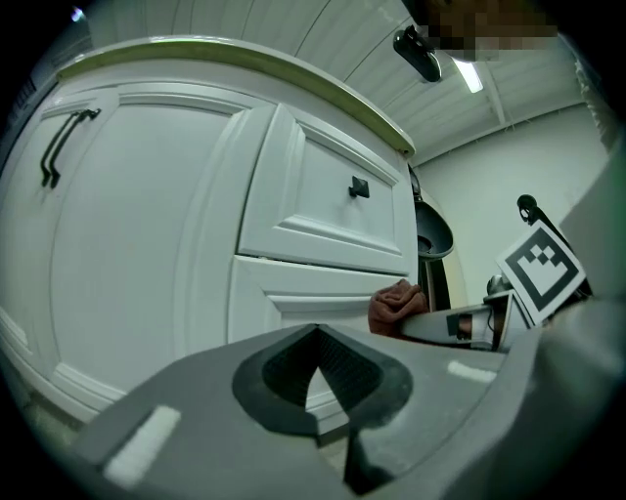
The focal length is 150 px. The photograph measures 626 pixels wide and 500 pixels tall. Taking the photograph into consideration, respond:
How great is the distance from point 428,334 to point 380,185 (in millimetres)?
250

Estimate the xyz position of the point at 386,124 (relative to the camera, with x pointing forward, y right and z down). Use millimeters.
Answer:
(256, 167, -293)

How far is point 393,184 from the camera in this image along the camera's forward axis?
26.9 centimetres

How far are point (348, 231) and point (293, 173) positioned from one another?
4.09 inches

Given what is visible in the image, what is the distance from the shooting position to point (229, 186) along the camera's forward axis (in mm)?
129

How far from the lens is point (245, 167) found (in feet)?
0.45

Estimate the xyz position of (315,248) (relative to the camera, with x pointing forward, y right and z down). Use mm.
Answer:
(166, 1, -3)

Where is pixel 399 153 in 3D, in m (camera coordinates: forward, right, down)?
(0.322, 0.230, -0.264)

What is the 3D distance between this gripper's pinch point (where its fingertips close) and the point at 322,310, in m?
0.06

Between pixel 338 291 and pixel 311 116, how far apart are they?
0.26m

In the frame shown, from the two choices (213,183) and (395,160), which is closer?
(213,183)

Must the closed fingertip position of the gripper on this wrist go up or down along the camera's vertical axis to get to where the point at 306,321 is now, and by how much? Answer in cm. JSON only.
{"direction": "down", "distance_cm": 2.7}

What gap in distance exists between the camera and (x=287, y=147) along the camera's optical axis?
16.1 centimetres

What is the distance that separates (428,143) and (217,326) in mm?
3377

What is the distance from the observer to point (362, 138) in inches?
9.85

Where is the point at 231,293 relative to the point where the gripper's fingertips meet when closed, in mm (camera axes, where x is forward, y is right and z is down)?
(10, -83, -15)

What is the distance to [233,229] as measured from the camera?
0.13 meters

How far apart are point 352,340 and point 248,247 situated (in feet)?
0.38

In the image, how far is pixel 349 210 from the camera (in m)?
0.21

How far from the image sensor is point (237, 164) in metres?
0.13

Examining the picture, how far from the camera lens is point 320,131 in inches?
7.34

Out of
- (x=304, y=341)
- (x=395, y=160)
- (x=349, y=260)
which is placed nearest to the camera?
(x=304, y=341)

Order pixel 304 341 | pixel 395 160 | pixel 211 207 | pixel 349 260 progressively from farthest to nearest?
pixel 395 160 → pixel 349 260 → pixel 211 207 → pixel 304 341

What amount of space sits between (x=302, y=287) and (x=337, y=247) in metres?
0.07

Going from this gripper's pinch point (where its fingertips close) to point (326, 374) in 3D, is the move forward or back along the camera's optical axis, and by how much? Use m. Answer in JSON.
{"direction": "back", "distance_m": 0.019}

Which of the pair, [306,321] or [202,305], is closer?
[202,305]

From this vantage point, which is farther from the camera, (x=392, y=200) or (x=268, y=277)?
(x=392, y=200)
